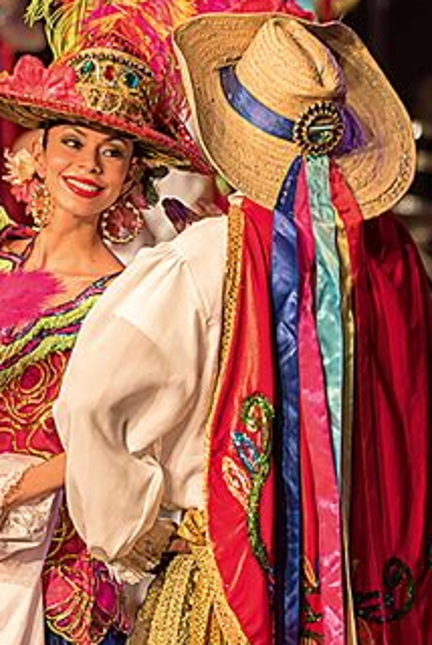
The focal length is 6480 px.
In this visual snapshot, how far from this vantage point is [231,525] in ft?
24.4

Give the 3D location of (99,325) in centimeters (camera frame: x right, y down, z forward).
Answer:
(-13, 0, 744)

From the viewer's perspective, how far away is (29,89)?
329 inches

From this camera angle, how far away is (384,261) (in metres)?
7.65

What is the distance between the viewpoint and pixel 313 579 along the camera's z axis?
7491 millimetres

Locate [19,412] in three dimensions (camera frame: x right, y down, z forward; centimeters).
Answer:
(-26, 12, 844)

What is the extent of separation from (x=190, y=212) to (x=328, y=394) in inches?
55.2

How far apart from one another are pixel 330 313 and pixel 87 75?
956 millimetres

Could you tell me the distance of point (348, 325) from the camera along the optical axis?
7.49 meters

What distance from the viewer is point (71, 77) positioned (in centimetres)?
833

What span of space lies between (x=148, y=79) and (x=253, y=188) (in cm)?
80

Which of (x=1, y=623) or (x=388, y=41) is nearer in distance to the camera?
(x=1, y=623)

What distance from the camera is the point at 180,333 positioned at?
7427 millimetres

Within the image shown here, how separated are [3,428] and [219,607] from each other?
107 centimetres

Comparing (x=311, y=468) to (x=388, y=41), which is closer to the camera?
(x=311, y=468)

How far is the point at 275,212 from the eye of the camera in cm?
755

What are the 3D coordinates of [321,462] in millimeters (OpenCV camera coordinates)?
(122, 161, 7455)

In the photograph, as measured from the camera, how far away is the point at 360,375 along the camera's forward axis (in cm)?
757

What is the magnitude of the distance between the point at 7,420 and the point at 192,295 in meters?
1.07

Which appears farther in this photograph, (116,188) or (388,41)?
(388,41)

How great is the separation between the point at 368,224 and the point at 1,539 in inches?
36.8
